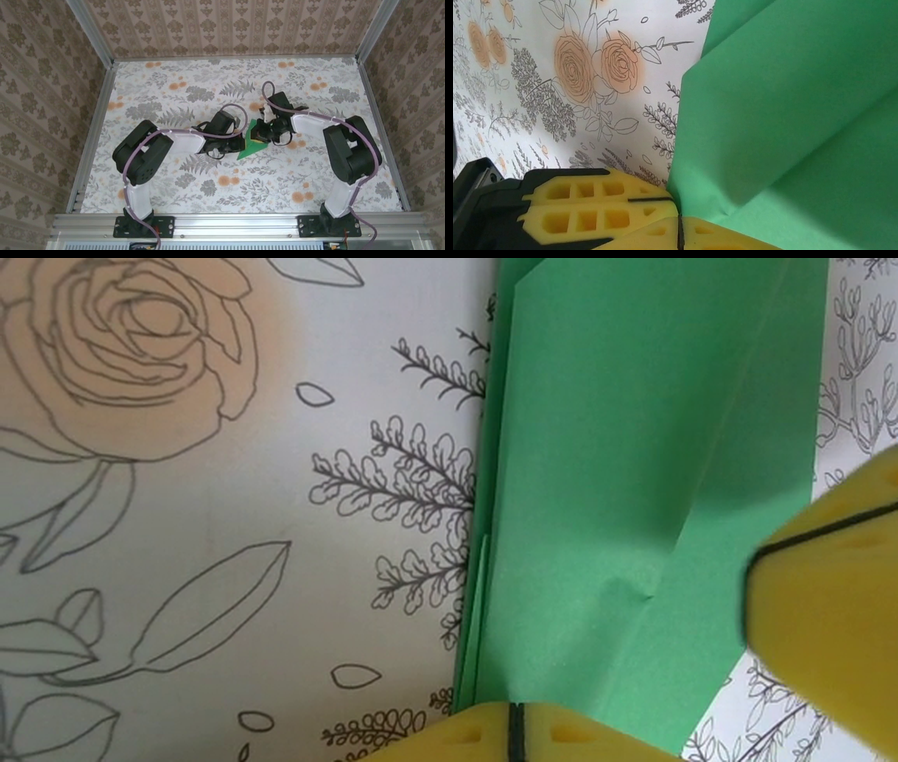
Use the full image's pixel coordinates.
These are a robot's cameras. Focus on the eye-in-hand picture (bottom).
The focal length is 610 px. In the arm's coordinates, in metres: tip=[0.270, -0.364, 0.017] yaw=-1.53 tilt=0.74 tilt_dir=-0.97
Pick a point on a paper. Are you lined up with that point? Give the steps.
Paper: pixel (654, 417)
Spot straight below the gripper: (502, 725)
Gap right in the picture ≈ 0.031 m
Gap up in the picture ≈ 0.049 m
Picture right, in the arm's axes = (cos(yaw), sin(yaw)) = (cos(-1.53), sin(-1.53)) = (0.041, -0.999)
Picture up, in the arm's axes = (-sin(yaw), cos(yaw)) = (0.999, 0.041)
Move = gap right * picture right + gap up * picture up = 0.031 * (0.041, -0.999) + 0.049 * (0.999, 0.041) = (0.050, -0.029) m
Goal = tip + move = (0.270, -0.364) + (0.050, -0.029) = (0.320, -0.393) m
Length of the move = sqrt(0.050^2 + (-0.029)^2) = 0.058 m
Lined up (within 0.02 m)? 0.058 >= 0.02, so no
